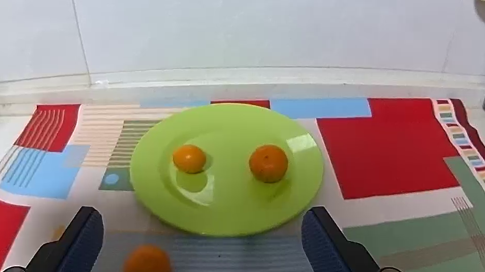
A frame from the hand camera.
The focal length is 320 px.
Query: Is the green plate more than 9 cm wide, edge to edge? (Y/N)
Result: Y.
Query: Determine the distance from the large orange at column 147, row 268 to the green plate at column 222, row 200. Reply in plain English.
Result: Measured in 3D, the distance from the large orange at column 147, row 268 to the green plate at column 222, row 200 is 11.8 cm.
